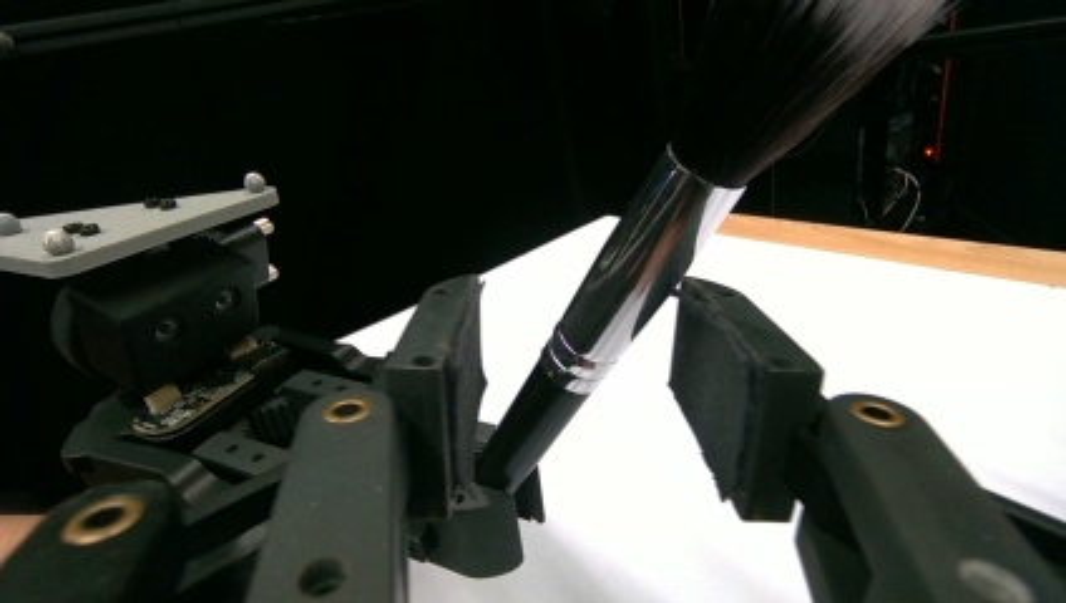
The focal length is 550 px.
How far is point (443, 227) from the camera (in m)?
1.218
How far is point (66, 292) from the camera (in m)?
0.140
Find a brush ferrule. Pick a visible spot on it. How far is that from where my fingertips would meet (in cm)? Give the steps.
Where the fingertips would meet: at (575, 333), depth ≈ 11.2 cm
Brush ferrule: at (680, 209), depth ≈ 7.6 cm
Forward = object depth − fingertip depth = 7.6 − 11.2 = -3.6 cm
Right of the fingertips ≈ 1.2 cm
Down from the fingertips ≈ -1.9 cm
Distance = √(forward² + right² + down²) = √((-3.6)² + 1.2² + (-1.9)²) = 4.2 cm
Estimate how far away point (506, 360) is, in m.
0.398
